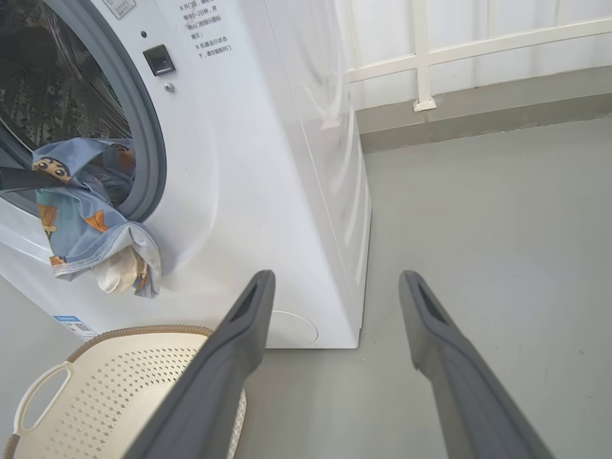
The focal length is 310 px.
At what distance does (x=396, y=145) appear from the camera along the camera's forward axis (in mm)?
977

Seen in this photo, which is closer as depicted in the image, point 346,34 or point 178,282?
point 178,282

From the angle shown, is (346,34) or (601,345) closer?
(601,345)

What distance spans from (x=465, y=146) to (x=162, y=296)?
85.2cm

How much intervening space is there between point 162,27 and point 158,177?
16.0cm

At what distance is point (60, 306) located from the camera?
0.584 metres

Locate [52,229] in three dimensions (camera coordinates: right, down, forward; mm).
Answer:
(-304, 0, 387)

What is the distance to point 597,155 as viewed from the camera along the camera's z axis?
2.227 feet

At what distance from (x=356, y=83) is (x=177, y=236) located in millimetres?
854

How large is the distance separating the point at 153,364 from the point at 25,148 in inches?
15.70

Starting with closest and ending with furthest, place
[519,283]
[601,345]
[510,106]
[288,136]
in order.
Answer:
[288,136], [601,345], [519,283], [510,106]

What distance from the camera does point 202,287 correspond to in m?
0.459

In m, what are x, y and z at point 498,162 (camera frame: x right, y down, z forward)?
(0.497, -0.172, 0.771)

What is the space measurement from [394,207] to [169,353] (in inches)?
22.36

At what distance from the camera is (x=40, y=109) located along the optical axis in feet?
1.921

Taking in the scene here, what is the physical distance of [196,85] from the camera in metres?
0.276

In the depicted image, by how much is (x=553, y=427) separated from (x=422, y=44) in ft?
3.101

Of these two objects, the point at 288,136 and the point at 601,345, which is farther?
the point at 601,345

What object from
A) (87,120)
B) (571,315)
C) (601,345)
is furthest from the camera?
(87,120)

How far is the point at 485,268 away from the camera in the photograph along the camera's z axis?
55.2 centimetres

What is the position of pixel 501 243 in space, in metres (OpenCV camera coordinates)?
(0.380, 0.027, 0.583)

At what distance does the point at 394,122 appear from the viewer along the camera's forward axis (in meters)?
0.977

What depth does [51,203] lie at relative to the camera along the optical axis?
0.386 metres
